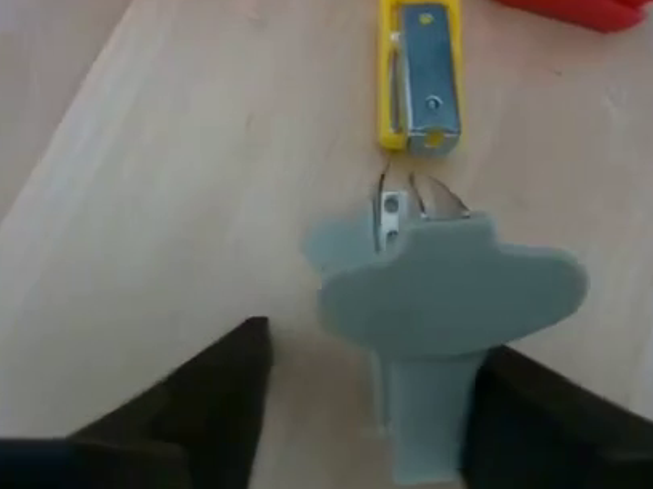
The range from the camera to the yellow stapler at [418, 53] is 0.11 m.
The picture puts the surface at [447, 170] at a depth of 0.12 m.
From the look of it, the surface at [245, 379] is 0.08 m from the camera.
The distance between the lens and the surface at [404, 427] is 0.08 m.
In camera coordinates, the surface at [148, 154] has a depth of 0.11 m.
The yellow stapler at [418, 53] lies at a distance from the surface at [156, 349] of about 0.08 m.
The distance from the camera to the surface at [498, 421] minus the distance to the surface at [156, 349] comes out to -0.03 m.
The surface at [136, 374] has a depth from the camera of 0.10 m.
